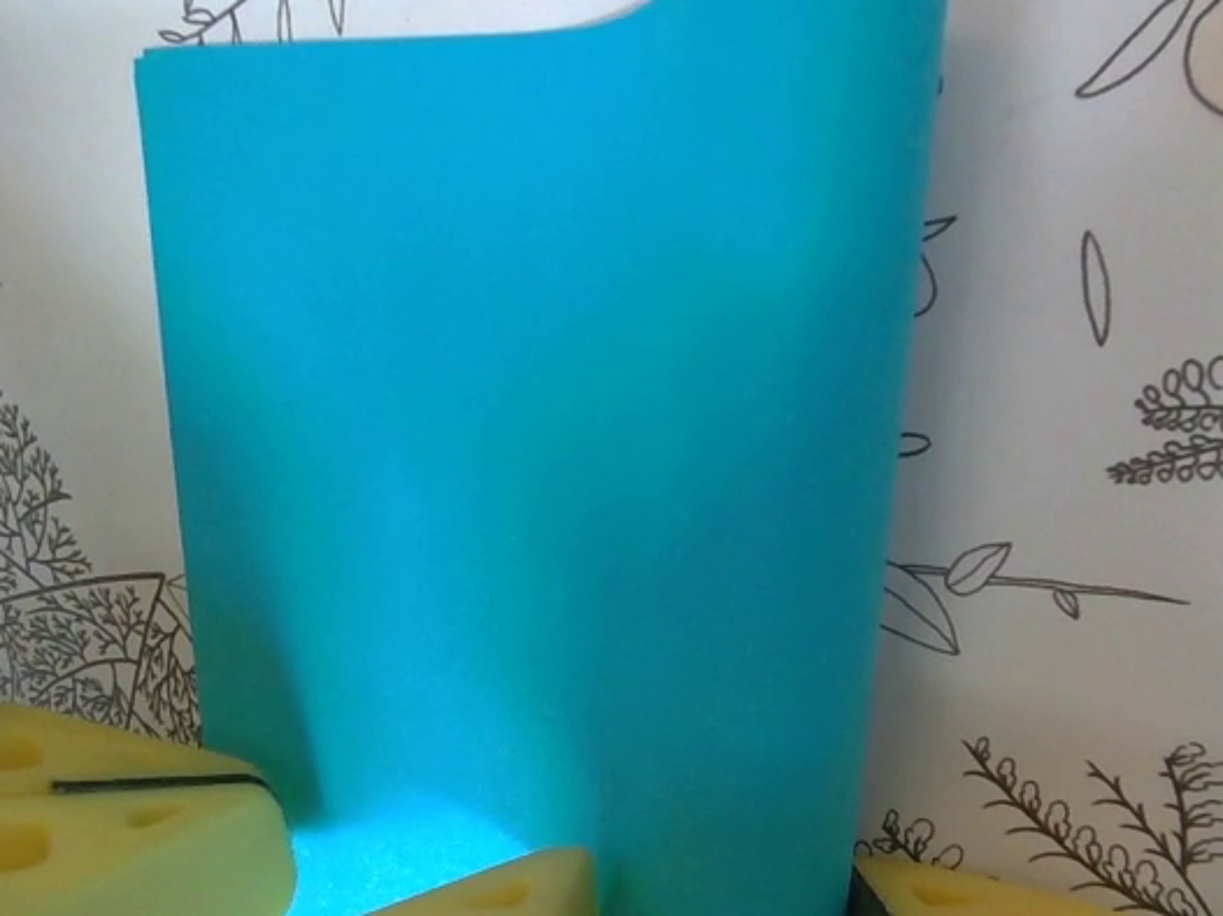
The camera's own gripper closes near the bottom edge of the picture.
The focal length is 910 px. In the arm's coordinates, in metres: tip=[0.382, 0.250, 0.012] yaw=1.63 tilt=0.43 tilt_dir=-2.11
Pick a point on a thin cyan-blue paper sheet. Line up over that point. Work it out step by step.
Thin cyan-blue paper sheet: at (535, 317)
Going straight down, the gripper lands at: (727, 884)
Offset right in the image: about -0.018 m
Offset up in the image: about 0.057 m
Image right, in the arm's axes = (cos(yaw), sin(yaw)) = (cos(1.63), sin(1.63)) = (-0.059, 0.998)
Image up, in the arm's axes = (-sin(yaw), cos(yaw)) = (-0.998, -0.059)
Move = offset right * image right + offset up * image up = -0.018 * (-0.059, 0.998) + 0.057 * (-0.998, -0.059) = (-0.056, -0.021) m
Goal = tip + move = (0.382, 0.250) + (-0.056, -0.021) = (0.326, 0.229) m
Distance to move = sqrt((-0.056)^2 + (-0.021)^2) = 0.060 m
Already lined up (within 0.02 m)? 0.060 >= 0.02, so no
